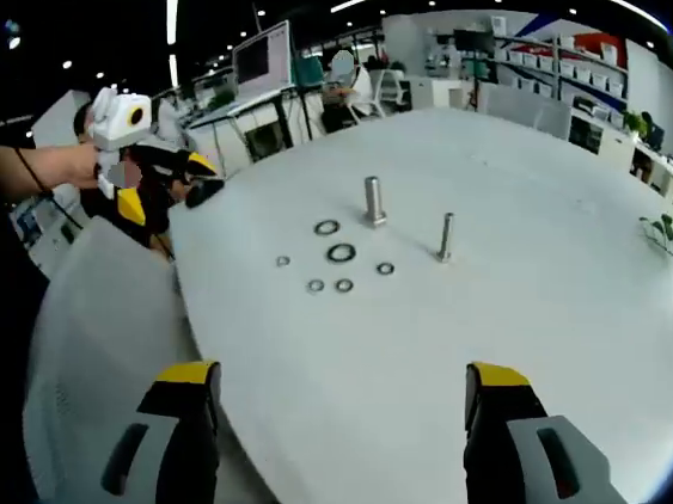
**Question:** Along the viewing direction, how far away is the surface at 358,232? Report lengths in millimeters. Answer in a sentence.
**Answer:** From the viewpoint of this photo, the surface at 358,232 is 329 millimeters away.

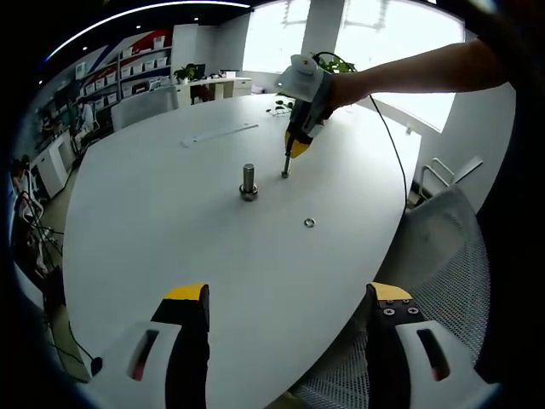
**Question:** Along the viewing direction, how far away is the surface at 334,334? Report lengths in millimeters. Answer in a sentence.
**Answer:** From the viewpoint of this photo, the surface at 334,334 is 179 millimeters away.

